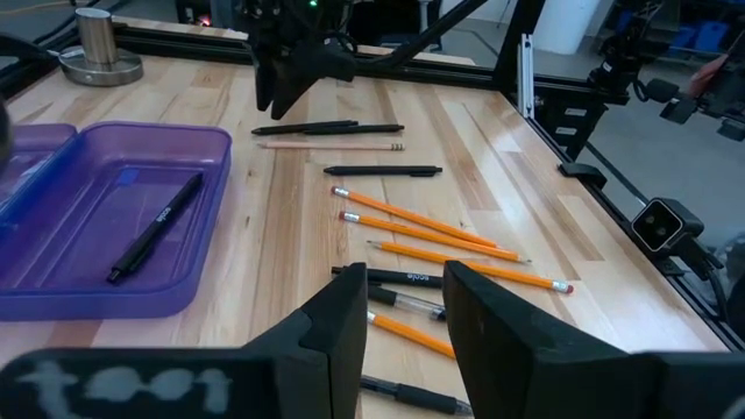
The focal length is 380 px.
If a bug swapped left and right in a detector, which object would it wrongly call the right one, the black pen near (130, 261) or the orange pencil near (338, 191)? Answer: The black pen
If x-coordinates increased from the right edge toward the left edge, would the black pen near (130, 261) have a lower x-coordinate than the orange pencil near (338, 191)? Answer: No
